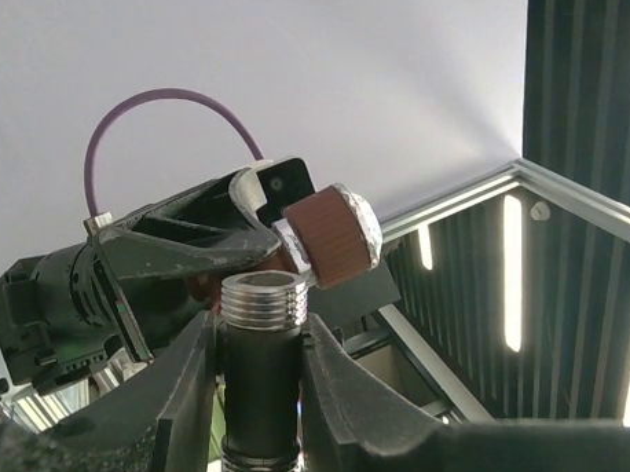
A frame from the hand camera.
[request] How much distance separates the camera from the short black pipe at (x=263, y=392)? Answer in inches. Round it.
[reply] 5 inches.
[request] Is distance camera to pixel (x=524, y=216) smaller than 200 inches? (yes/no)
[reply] Yes.
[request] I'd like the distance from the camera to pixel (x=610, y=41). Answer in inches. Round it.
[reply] 93 inches.
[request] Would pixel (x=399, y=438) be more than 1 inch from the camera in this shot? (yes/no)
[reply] Yes.
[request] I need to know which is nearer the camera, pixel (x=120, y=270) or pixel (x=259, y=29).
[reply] Pixel (x=120, y=270).
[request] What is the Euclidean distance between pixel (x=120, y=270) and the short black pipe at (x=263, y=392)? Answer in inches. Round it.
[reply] 5 inches.
